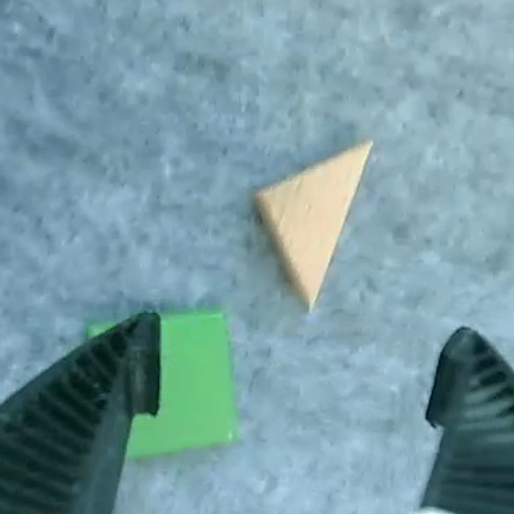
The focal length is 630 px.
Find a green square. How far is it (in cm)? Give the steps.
Pixel: (186, 402)
Edge pixels: (172, 311), (183, 449)
Span in the image = sqrt((183 - 172)^2 + (449 - 311)^2) = 138 px
True span: about 3.6 cm
Distance = focal length * true span / span in the image = 630 * 3.6 / 138 = 16.4 cm
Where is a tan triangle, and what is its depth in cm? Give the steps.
Pixel: (316, 214)
Edge pixels: (254, 194), (343, 226)
Span in the image = sqrt((343 - 254)^2 + (226 - 194)^2) = 95 px
True span: about 2.5 cm
Distance = focal length * true span / span in the image = 630 * 2.5 / 95 = 16.6 cm
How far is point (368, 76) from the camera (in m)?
0.175
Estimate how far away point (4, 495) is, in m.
0.080
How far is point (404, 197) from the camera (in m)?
0.178
